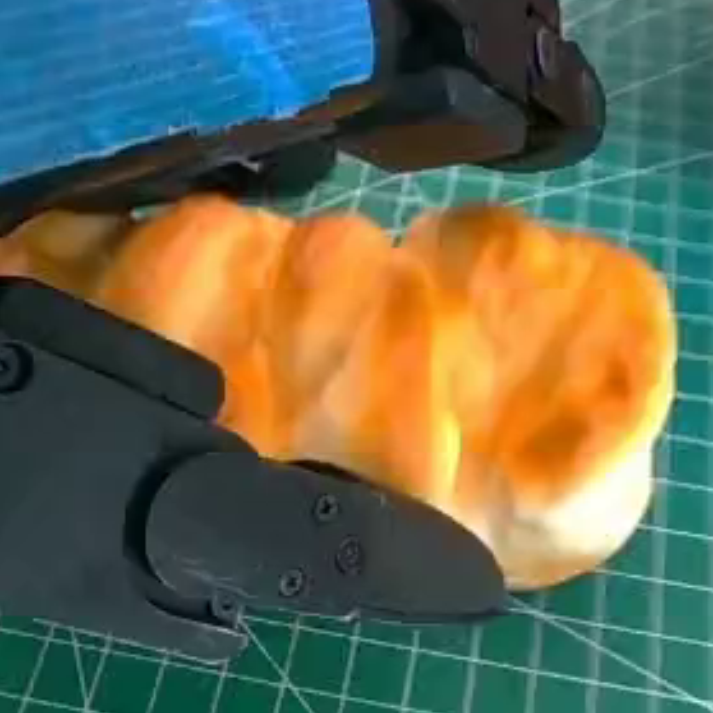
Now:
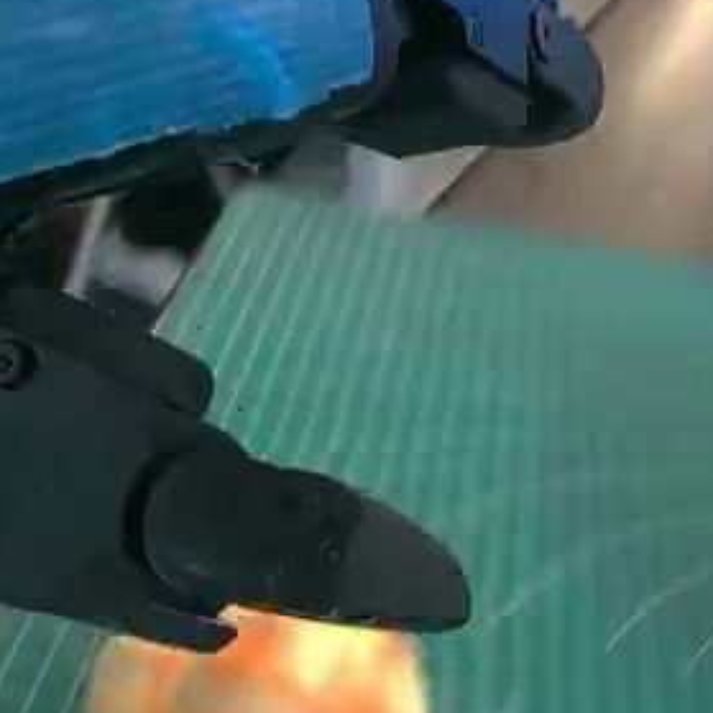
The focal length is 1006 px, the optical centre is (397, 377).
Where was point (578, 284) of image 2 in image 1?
out of view
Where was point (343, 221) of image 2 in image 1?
out of view
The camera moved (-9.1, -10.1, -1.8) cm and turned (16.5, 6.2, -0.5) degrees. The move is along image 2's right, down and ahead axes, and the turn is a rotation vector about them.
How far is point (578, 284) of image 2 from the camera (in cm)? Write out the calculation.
Match in image 1: out of view, so can't triangulate
Depth by eye ≈ 44.0 cm
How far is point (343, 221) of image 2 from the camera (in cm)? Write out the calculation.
Match in image 1: out of view, so can't triangulate
Depth by eye ≈ 45.2 cm
